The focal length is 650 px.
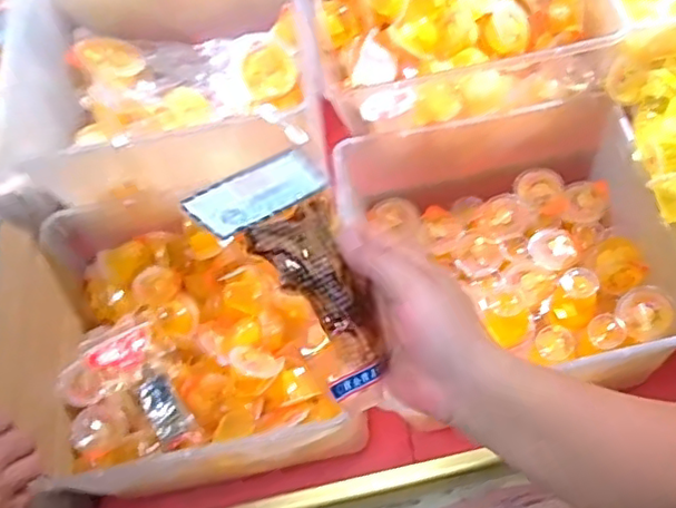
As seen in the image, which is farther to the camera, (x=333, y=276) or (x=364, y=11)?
(x=364, y=11)

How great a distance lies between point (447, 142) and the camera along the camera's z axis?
2.397ft

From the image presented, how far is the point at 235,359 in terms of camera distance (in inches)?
25.77

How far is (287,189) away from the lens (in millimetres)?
345

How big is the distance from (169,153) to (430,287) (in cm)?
44.3

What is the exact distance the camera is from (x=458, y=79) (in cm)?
70.4

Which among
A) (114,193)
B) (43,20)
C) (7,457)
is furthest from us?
(43,20)

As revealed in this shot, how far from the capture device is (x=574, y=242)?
0.700 metres

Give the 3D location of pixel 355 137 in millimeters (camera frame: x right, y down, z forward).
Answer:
(26, -115, 723)

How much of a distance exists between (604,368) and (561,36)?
0.409 metres

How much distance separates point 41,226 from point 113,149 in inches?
5.52

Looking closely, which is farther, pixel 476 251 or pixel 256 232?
pixel 476 251

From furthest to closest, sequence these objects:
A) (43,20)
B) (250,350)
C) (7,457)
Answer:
(43,20) > (250,350) > (7,457)

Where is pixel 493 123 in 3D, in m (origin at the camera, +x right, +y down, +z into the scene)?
(0.171, -0.137, 0.715)

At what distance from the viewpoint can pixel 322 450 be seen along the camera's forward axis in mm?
630

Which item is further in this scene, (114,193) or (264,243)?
(114,193)

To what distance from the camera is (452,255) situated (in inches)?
27.88

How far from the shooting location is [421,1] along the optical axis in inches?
30.04

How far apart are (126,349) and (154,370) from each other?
1.24 inches

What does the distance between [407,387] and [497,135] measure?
0.456 meters

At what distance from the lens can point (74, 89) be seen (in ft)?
2.890

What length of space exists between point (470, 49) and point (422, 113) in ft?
0.322

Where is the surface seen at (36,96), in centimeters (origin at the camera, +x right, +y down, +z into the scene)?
(-29.3, -14.8, 80.2)
